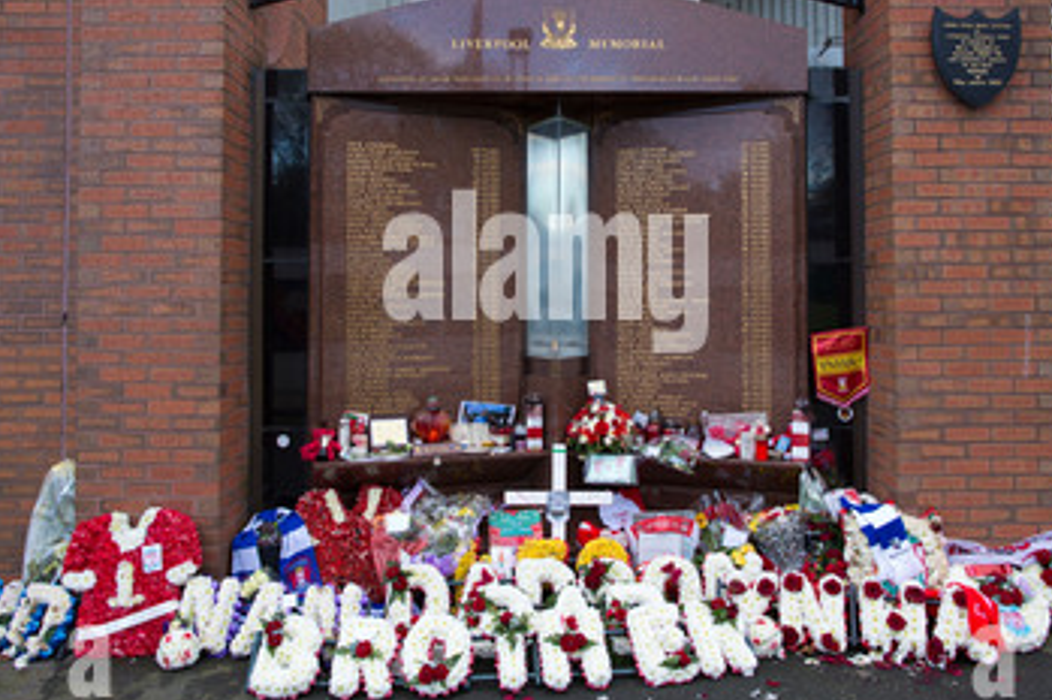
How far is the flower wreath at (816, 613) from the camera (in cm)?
365.8
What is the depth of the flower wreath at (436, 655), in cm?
337.9
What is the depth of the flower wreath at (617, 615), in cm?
367.6
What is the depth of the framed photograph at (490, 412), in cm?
475.4
